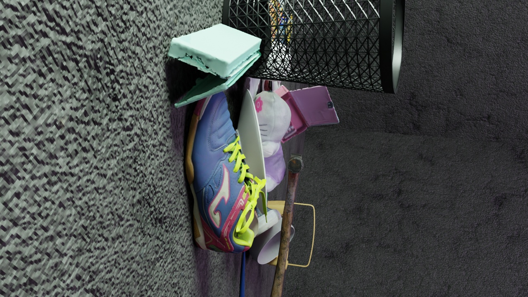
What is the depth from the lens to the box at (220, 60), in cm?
47.0
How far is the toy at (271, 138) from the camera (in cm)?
79.1
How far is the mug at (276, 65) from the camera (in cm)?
86.9
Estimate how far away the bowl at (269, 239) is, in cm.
99.7
